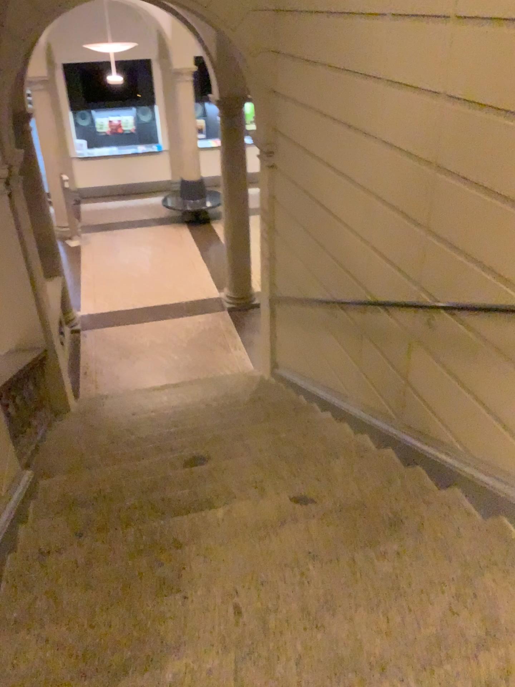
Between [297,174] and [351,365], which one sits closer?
[351,365]

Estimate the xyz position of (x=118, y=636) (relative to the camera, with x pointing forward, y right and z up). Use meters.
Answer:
(2.03, -0.49, -1.06)

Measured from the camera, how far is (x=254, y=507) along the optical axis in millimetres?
2941

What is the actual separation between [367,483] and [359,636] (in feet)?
4.05

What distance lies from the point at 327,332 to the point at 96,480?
6.53 feet

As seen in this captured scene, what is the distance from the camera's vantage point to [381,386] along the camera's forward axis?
12.0 feet

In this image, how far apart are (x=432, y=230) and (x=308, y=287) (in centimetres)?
197

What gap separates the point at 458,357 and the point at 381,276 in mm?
844

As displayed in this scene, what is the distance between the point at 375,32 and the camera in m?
2.97

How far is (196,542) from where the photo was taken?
2.64 m

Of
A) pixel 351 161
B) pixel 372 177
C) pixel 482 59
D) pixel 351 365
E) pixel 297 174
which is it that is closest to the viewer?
pixel 482 59

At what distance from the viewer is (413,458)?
3277 millimetres

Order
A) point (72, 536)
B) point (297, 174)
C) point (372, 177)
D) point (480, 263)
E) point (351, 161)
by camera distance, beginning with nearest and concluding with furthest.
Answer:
point (480, 263) → point (72, 536) → point (372, 177) → point (351, 161) → point (297, 174)

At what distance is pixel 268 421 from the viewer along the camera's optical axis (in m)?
4.56

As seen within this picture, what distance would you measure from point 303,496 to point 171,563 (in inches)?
32.1

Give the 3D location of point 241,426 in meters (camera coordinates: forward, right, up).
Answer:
(4.48, -0.12, -0.71)

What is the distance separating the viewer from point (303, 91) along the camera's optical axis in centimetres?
414

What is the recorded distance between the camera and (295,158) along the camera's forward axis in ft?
15.0

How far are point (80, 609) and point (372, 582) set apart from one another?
44.7 inches

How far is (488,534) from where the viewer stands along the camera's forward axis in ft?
8.08

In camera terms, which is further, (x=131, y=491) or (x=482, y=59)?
(x=131, y=491)

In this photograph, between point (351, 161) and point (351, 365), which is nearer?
point (351, 161)

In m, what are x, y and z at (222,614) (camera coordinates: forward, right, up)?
(2.05, -0.12, -0.99)
